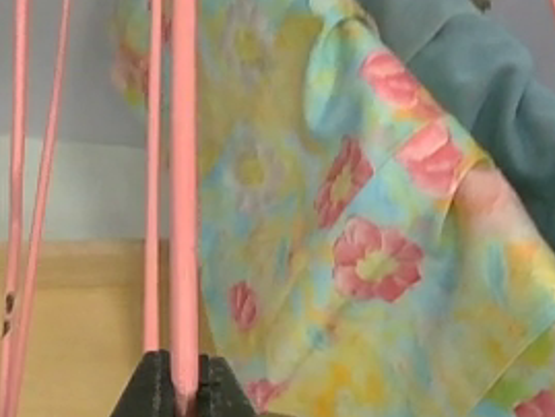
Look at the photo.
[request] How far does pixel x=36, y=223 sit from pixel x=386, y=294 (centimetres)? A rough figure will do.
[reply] roughly 37 cm
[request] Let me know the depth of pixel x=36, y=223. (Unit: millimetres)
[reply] 658 mm from the camera.
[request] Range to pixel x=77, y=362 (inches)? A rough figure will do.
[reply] That's 25 in.
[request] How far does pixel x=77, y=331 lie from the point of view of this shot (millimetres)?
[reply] I'd say 649 mm.
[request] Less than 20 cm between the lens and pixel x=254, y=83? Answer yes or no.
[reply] no
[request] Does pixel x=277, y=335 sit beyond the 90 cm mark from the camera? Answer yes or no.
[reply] no
